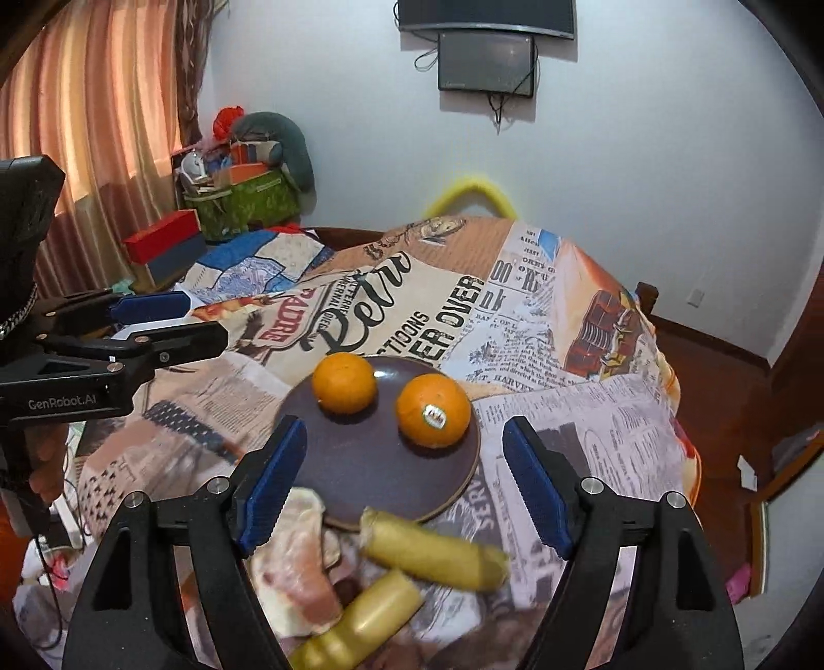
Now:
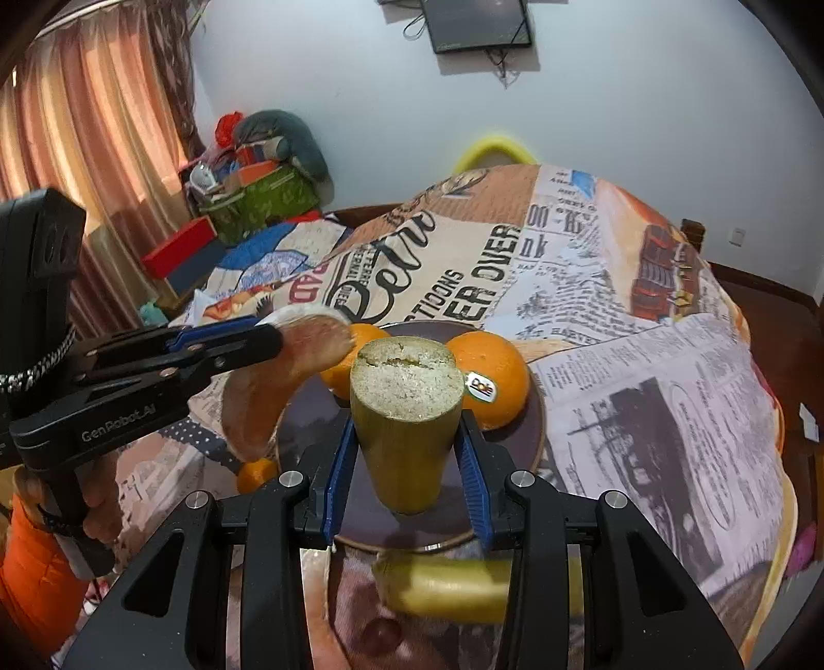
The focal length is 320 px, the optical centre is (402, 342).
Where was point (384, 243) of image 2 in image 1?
[365, 278]
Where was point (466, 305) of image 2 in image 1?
[428, 346]
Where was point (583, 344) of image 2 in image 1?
[518, 391]
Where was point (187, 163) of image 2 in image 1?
[181, 148]
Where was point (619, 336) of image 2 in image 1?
[550, 387]
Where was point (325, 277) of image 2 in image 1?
[311, 302]
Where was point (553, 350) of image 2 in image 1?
[494, 393]
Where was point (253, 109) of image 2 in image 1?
[255, 108]
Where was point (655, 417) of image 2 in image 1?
[569, 453]
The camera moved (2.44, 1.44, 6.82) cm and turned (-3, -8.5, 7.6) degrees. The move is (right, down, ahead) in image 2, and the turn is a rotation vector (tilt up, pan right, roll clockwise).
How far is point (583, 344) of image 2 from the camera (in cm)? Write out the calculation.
Match in image 1: (518, 391)
Lens distortion: too large to triangulate
Depth ≈ 24.2 cm
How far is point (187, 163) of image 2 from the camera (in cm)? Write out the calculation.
Match in image 1: (181, 148)
Lens distortion: too large to triangulate
Depth ≈ 138.3 cm
